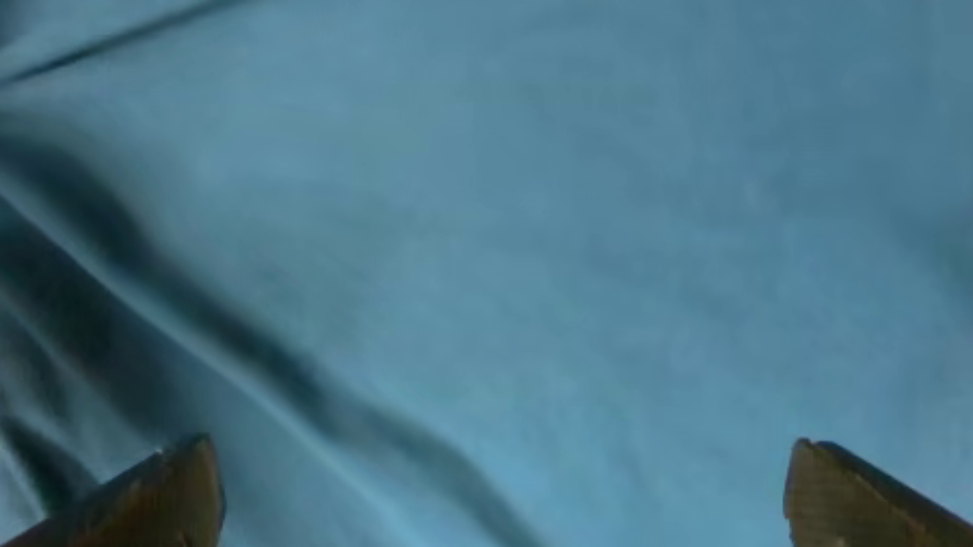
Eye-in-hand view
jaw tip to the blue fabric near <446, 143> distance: 194 mm.
